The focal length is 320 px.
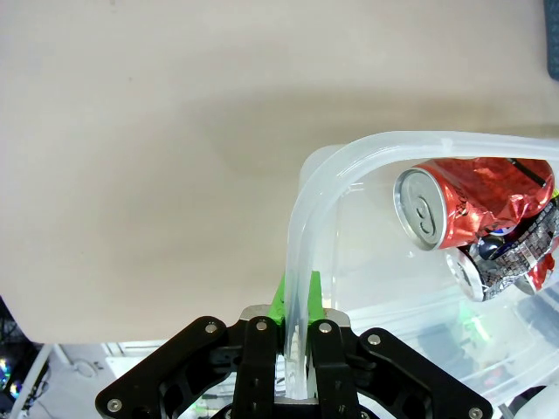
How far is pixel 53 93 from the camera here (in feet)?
0.875

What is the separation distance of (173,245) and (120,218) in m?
0.070

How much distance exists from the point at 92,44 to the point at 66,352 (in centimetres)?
194.9

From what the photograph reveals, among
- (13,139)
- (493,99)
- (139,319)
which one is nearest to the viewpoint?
(13,139)

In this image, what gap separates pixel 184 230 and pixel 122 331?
7.79 inches

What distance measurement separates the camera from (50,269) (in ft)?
1.137

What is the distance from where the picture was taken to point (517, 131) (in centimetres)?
34.8

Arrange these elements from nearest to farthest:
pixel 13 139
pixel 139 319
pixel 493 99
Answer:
pixel 13 139
pixel 493 99
pixel 139 319

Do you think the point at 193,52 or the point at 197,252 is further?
the point at 197,252

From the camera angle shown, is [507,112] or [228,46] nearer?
[228,46]

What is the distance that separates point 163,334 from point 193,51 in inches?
14.32

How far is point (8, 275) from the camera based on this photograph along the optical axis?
342 millimetres

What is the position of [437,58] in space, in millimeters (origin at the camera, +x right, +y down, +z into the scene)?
(180, -178, 302)

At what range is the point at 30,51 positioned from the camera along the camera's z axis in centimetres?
24.1

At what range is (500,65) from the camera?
30.9 centimetres

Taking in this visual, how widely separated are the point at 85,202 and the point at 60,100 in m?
0.120

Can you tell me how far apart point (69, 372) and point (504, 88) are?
240.9 cm

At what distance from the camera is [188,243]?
0.355m

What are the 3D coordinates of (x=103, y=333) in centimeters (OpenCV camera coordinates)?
(-26.1, 17.6, 39.6)

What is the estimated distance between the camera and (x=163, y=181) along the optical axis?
0.323 meters

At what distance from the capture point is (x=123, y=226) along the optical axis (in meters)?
0.337

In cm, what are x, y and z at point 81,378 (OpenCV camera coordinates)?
(-130.5, 108.4, 159.7)

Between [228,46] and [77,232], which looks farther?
[77,232]
